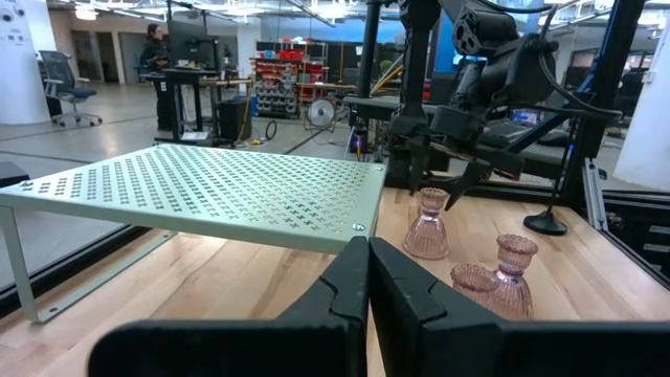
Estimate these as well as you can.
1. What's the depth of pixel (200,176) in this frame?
33.7cm.
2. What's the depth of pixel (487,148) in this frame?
44.4cm.
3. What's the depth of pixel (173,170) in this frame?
35.1cm.
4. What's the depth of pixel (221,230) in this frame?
24.7cm.
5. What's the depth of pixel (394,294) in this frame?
7.4cm.
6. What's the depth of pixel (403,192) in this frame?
72.1cm.
